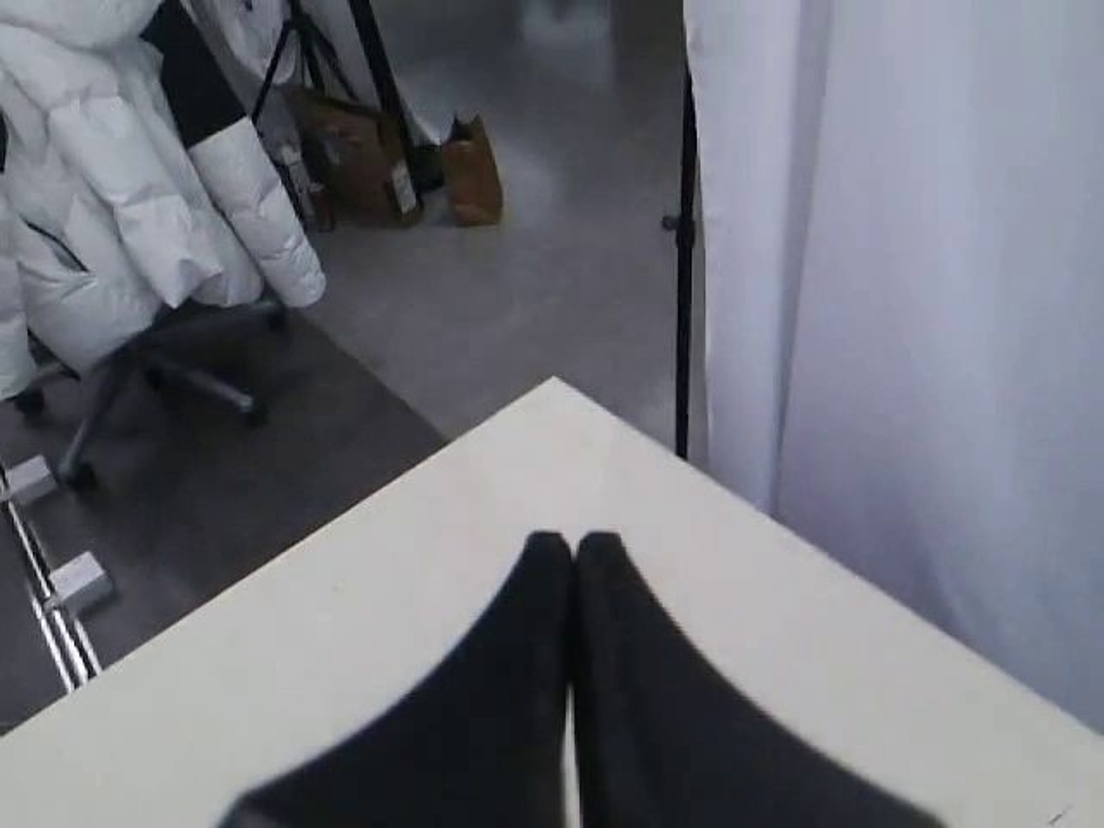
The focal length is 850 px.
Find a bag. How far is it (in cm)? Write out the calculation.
Location: (473, 181)
Edge pixels: (445, 178), (496, 166)
Apparent size = sqrt((496 - 445)^2 + (178 - 166)^2) = 52 px
Real size ≈ 15.4 cm
Distance from the camera = focal length * real size / apparent size = 850 * 15.4 / 52 = 251.7 cm
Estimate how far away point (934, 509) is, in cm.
70.0
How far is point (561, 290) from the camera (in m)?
2.291
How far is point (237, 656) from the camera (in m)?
0.698
